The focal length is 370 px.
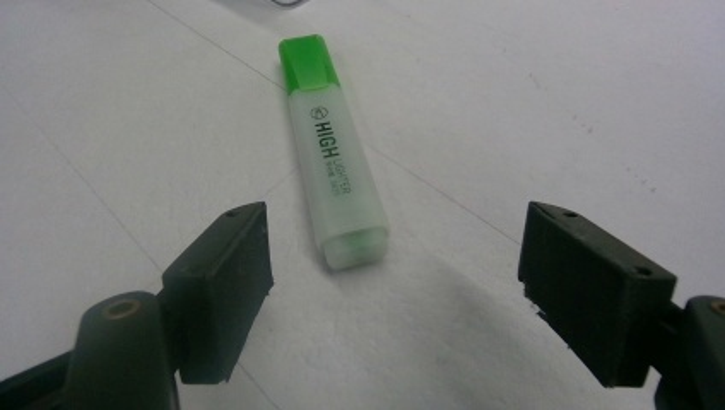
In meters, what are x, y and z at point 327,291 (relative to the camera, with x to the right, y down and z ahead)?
(-0.012, 0.030, 0.128)

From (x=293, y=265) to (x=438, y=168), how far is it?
71 millimetres

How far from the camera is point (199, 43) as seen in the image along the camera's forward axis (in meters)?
0.204

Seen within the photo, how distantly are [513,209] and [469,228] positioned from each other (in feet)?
0.066

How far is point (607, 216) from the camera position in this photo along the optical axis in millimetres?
142

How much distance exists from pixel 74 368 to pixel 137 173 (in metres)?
0.125

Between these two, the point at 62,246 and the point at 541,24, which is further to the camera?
the point at 541,24

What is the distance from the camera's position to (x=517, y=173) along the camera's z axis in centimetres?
15.3

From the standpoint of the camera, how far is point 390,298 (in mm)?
126

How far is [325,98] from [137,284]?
10.1 cm

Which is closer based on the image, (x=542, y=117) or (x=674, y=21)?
(x=542, y=117)

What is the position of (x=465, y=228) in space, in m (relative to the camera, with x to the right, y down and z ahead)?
(0.039, 0.009, 0.140)

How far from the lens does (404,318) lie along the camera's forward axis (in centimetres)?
12.2

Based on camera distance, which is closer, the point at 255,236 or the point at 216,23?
the point at 255,236

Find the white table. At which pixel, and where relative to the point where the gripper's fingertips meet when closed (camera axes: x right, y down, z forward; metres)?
[529, 94], offset (0.071, -0.059, 0.065)

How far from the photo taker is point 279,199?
0.148 m

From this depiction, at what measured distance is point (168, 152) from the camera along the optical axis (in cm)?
16.2

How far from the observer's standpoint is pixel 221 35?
8.20 inches
